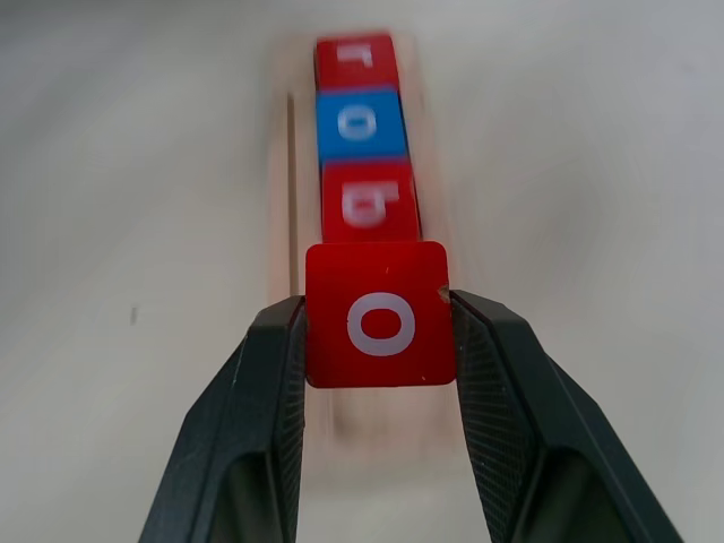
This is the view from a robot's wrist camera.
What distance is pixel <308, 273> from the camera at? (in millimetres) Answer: Approximately 102 millimetres.
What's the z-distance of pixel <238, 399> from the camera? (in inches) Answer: Approximately 2.5 inches.
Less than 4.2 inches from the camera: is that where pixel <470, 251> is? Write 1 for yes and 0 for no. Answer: 0
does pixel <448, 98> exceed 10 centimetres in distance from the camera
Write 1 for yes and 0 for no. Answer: 1
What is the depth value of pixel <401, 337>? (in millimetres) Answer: Approximately 96 millimetres.
